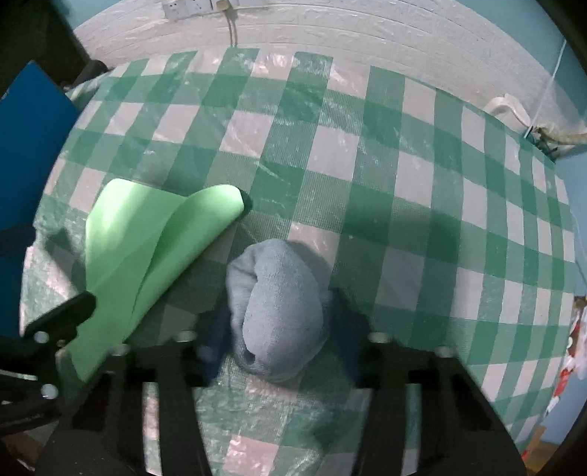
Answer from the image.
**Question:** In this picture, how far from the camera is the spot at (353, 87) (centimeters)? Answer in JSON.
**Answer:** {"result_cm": 14.3}

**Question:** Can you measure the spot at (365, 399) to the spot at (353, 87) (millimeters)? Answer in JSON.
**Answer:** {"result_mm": 216}

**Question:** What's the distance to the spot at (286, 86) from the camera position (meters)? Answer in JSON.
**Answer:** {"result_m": 0.145}

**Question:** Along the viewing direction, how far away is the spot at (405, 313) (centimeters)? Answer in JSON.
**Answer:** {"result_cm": 12.6}

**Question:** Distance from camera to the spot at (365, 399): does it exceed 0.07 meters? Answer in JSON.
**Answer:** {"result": true}

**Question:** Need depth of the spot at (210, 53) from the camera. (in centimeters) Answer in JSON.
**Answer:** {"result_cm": 14.4}

